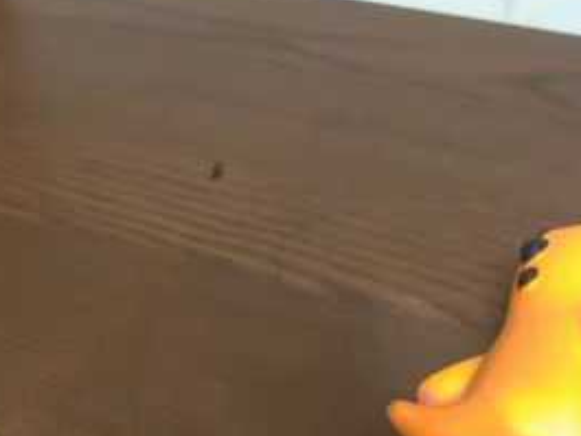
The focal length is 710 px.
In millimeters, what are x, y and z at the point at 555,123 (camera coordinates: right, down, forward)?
(174, -62, 459)

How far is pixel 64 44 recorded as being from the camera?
1.779ft

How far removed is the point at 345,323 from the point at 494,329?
6.7 centimetres

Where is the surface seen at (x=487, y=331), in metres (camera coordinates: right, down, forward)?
(0.089, 0.051, 0.316)

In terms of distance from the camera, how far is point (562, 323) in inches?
9.31

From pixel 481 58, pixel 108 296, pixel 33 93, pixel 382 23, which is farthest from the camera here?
pixel 382 23

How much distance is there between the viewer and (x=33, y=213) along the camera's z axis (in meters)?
0.382

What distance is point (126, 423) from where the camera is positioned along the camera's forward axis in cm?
27.9

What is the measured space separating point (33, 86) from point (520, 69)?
13.56 inches

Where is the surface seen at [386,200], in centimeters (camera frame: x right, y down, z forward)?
(5.4, -1.0, 39.2)

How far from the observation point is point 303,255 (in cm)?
35.7

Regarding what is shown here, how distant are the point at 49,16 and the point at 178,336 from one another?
371 mm

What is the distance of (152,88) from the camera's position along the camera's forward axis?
0.489 meters

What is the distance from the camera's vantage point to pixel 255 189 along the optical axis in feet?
1.314

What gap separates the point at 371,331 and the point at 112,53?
0.320m

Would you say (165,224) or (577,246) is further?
(165,224)

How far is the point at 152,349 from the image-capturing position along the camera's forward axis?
309 millimetres

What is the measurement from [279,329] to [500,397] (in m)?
0.125

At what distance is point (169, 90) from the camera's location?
48.6 centimetres

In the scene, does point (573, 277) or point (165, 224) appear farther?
point (165, 224)

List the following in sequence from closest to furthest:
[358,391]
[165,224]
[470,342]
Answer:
[358,391]
[470,342]
[165,224]

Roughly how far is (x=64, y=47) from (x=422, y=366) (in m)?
0.378
